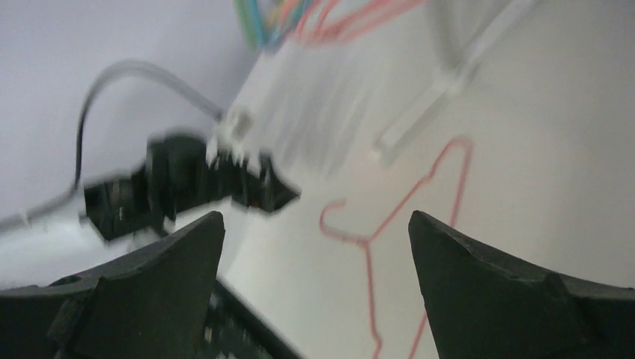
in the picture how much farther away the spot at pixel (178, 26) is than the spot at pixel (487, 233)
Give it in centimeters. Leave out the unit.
31.1
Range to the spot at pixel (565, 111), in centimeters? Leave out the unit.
44.3
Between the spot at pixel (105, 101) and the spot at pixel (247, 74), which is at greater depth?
spot at pixel (247, 74)
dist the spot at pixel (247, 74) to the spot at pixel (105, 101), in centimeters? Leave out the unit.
37.5
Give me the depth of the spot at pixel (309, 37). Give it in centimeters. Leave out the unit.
77.4
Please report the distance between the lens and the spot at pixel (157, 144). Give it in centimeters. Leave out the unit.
40.7
